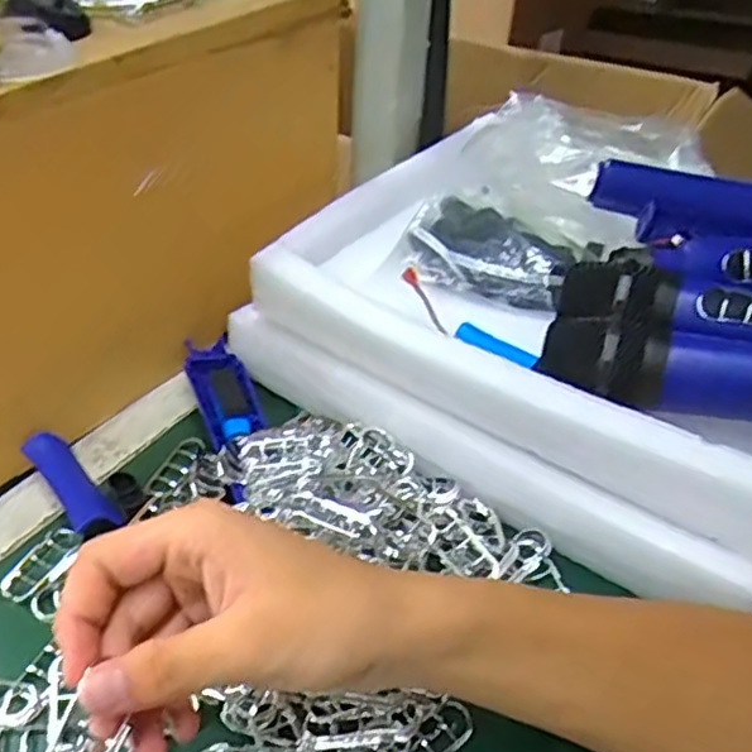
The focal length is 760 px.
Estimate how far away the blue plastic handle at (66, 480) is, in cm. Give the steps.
Endpoints: (30, 436), (106, 532)
Physical size ≈ 7.2 cm
Size in pixels = √((106 - 30)² + (532 - 436)²) = 122 px
Depth = focal length × physical size / size in pixels = 760 × 7.2 / 122 = 44.9 cm
